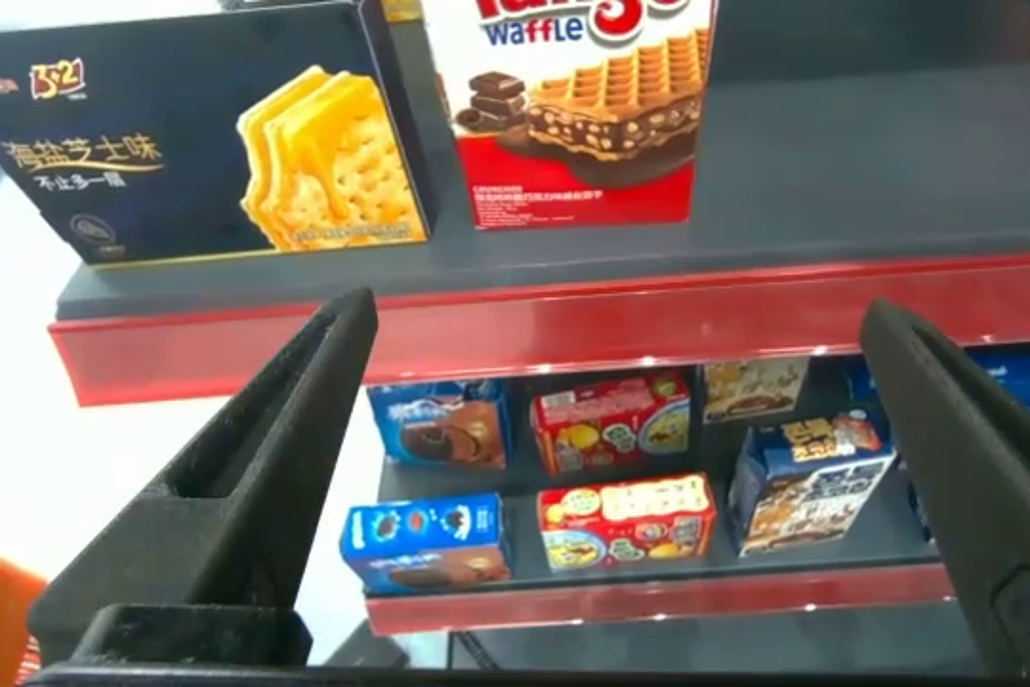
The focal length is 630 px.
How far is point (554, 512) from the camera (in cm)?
50.1
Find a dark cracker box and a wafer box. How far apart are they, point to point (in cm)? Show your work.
Dark cracker box: at (208, 132), depth: about 22.6 cm
Wafer box: at (578, 96), depth: about 22.5 cm
Difference across the image: about 13.6 cm
Depth difference = 22.6 - 22.5 = 0.1 cm
Total distance = sqrt(difference across the image^2 + depth difference^2) = sqrt(13.6^2 + 0.1^2) = 13.6 cm
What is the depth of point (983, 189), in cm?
27.0
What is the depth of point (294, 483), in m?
0.091
